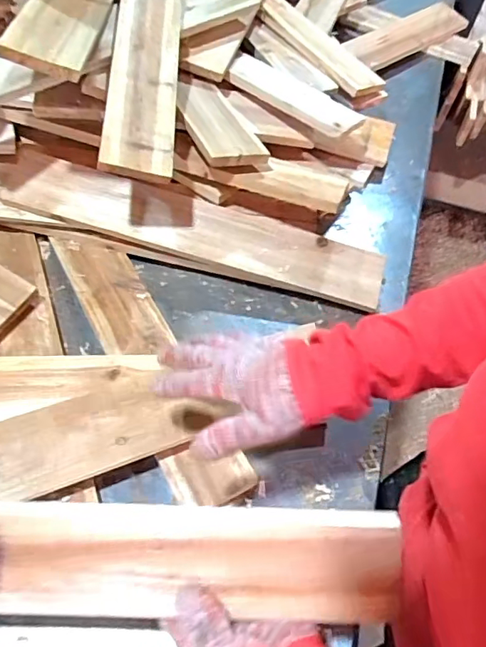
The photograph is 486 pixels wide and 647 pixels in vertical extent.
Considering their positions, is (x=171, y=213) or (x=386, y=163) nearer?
(x=171, y=213)

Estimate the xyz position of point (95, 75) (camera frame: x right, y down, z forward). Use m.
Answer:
(-0.179, -0.302, 0.611)

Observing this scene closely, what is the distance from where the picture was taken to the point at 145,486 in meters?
0.538

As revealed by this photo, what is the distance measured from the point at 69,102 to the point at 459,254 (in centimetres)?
146.0

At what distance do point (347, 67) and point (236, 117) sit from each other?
0.248m

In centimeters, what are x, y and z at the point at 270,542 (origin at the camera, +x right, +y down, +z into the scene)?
(1.9, 14.9, 37.1)

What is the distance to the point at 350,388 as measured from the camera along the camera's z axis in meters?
0.397

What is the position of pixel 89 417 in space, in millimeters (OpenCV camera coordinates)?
(-149, 90, 516)

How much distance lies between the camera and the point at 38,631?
46.4 centimetres

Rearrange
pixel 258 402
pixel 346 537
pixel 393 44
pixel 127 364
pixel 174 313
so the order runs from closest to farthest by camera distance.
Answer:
pixel 346 537 < pixel 258 402 < pixel 127 364 < pixel 174 313 < pixel 393 44

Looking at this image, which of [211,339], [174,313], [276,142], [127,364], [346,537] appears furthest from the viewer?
[276,142]

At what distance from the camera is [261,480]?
21.28 inches

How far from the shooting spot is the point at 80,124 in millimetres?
647

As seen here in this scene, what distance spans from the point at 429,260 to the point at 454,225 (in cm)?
15.9

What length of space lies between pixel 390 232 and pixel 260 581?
53.1 centimetres

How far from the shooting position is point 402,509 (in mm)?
495

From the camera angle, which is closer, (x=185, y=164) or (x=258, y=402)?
(x=258, y=402)

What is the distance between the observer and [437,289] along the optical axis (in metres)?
0.416

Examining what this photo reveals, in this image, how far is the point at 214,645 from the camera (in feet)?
1.168

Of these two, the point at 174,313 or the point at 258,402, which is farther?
the point at 174,313

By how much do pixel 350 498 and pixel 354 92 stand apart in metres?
0.606

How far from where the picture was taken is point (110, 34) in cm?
62.4

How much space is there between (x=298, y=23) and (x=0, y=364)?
2.452ft
